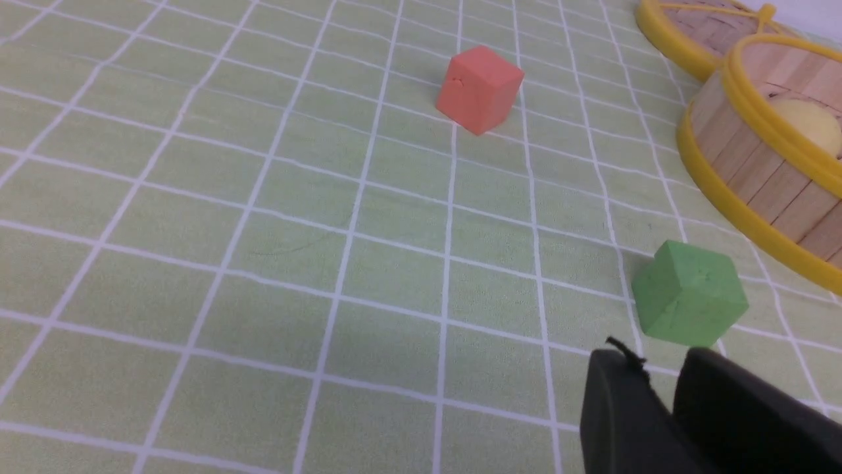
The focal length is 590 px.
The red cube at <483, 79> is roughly 1.9 inches across.
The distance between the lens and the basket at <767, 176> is 14.2 inches.
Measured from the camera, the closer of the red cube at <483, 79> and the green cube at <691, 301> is the green cube.
